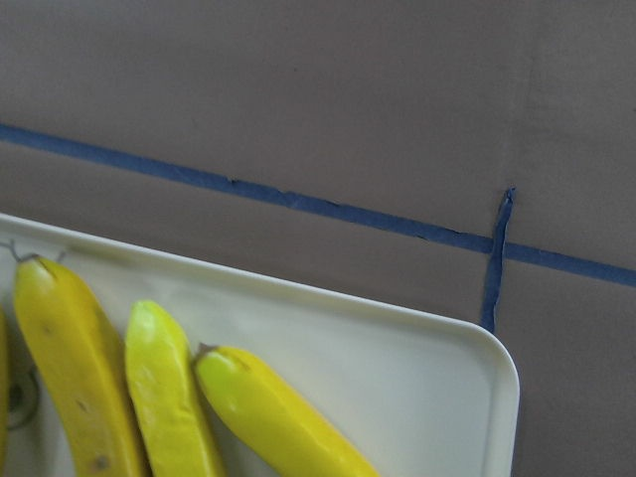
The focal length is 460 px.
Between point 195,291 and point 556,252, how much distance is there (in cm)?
21.7

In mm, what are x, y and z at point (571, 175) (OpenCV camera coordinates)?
(159, -41, 289)

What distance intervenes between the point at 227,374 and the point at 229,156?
0.425 ft

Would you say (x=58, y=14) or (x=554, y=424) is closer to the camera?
(x=554, y=424)

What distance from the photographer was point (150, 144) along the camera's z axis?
279 mm

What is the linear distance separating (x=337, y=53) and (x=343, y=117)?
44 mm

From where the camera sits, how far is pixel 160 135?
28.0cm

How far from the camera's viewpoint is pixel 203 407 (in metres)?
0.231

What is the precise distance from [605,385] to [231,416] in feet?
0.705

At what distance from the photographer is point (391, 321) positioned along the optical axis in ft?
0.864

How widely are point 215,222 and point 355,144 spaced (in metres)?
0.097

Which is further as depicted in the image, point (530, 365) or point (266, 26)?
point (266, 26)

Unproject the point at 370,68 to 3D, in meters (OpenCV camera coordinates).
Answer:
(0.033, -0.110, 0.294)

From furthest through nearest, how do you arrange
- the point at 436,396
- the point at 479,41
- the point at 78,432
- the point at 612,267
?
1. the point at 479,41
2. the point at 612,267
3. the point at 436,396
4. the point at 78,432

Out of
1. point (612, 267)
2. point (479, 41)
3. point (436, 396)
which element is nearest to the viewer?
point (436, 396)

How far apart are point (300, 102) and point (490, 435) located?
223mm

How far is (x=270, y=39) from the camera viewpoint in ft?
0.965

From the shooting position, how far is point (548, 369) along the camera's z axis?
0.268 meters

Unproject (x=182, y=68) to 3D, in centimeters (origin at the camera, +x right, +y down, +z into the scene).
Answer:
(-8.5, -10.8, 28.8)

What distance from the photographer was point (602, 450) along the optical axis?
0.862ft

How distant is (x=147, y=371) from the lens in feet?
0.739

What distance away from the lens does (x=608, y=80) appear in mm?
301
